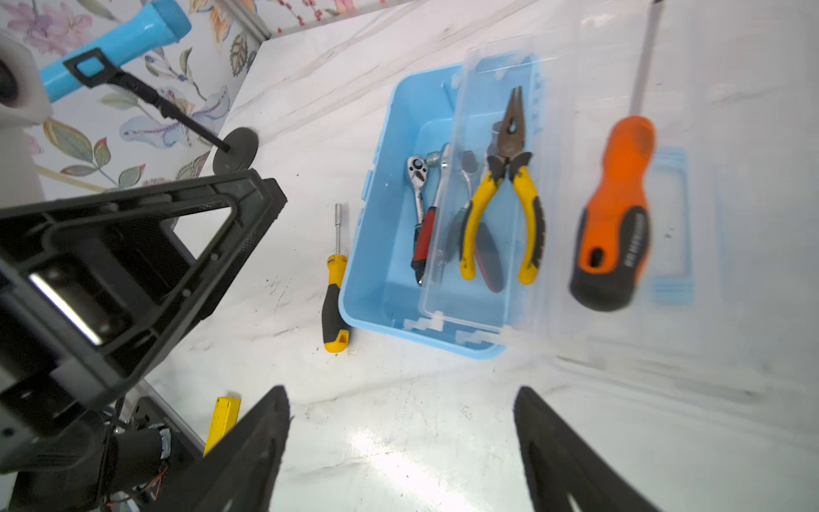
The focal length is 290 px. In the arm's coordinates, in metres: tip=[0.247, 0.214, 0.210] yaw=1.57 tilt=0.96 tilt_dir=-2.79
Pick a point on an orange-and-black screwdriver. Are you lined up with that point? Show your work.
Orange-and-black screwdriver: pixel (612, 230)
Where the gripper would land if lowered straight down: (491, 385)
Gap right in the image ≈ 0.087 m
Gap up in the image ≈ 0.068 m
Image right, in the arm's axes = (cos(yaw), sin(yaw)) = (cos(1.57), sin(1.57)) = (0.001, 1.000)
Image up, in the arm's axes = (-sin(yaw), cos(yaw)) = (-1.000, 0.001)
Move = gap right × image right + gap up × image up = 0.087 × (0.001, 1.000) + 0.068 × (-1.000, 0.001) = (-0.068, 0.087) m
Target = tip + move = (0.247, 0.214) + (-0.068, 0.087) = (0.179, 0.301) m
Length of the move = √((-0.068)² + 0.087²) = 0.110 m
Lined up (within 0.02 m)? 0.110 ≥ 0.02, so no
